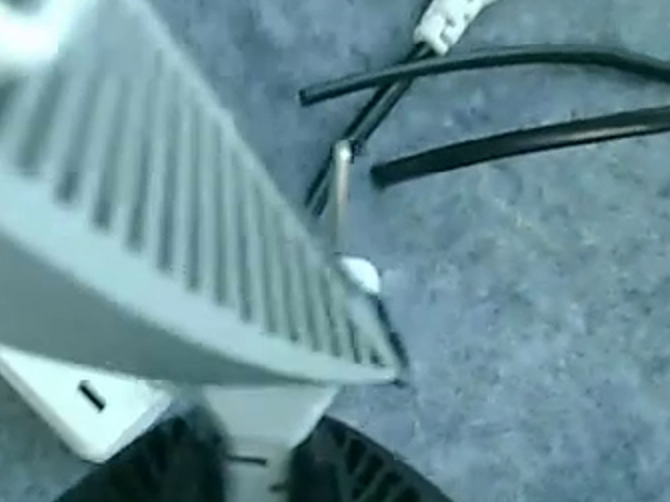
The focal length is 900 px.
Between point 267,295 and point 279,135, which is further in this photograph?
point 279,135

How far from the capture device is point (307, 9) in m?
0.209

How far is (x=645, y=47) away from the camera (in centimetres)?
21.7

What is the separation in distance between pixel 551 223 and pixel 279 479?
107 mm

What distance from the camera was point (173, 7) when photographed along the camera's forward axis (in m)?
0.206

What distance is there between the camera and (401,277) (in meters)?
0.195

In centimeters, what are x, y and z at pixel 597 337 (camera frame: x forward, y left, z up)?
(19.6, -5.7, -1.9)

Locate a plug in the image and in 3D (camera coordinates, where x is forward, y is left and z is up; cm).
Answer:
(255, 425), at (11.7, 1.0, -2.3)

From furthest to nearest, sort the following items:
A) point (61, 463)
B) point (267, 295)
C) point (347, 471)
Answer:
point (61, 463) > point (347, 471) > point (267, 295)

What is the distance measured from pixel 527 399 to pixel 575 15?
0.093 m

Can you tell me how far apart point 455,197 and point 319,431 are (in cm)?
9.2

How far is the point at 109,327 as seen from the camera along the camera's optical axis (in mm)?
70

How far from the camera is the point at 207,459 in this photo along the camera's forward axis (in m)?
0.116

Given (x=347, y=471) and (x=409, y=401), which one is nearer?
(x=347, y=471)

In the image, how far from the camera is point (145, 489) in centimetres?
10.8

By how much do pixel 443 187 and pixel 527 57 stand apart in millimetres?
38

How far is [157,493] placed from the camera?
0.107 meters

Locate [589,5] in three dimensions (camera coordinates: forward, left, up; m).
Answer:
(0.218, -0.061, 0.059)
